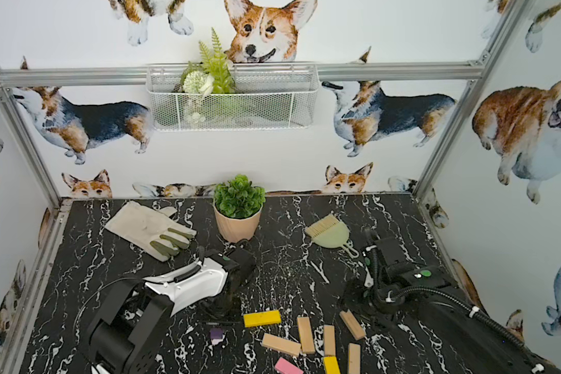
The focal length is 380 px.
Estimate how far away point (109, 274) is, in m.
1.063
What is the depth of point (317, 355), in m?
0.910
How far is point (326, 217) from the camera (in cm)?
117.8
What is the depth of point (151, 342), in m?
0.526
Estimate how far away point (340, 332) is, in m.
0.945
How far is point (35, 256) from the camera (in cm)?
116.0
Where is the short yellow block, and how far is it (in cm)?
(257, 319), 95.7 cm
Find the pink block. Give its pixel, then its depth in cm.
(286, 369), 87.6 cm
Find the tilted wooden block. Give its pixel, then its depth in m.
(292, 346), 0.913 m
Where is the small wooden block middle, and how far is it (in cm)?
(329, 332), 93.5 cm
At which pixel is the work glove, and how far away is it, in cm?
(159, 233), 114.2 cm
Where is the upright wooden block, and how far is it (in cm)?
(307, 338), 92.3 cm
